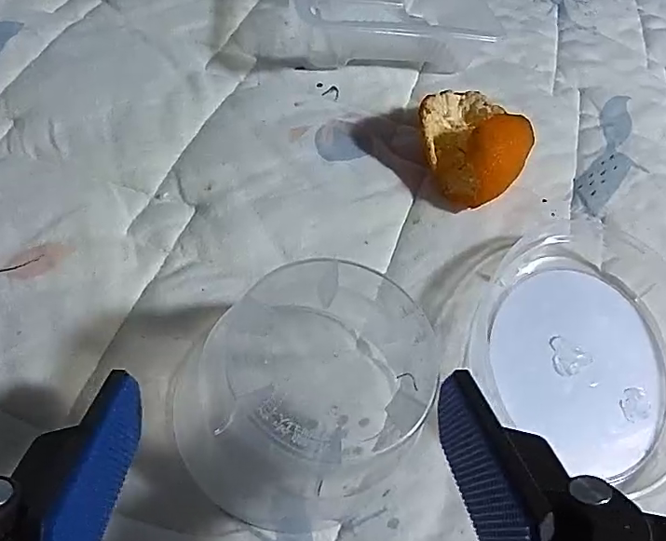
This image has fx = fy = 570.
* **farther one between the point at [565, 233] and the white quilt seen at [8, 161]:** point at [565, 233]
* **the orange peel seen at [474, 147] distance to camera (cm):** 18.6
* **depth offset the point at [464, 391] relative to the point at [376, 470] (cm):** -3.7
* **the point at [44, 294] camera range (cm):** 15.0
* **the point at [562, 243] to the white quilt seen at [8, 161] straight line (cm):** 19.8
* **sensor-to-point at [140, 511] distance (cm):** 13.0
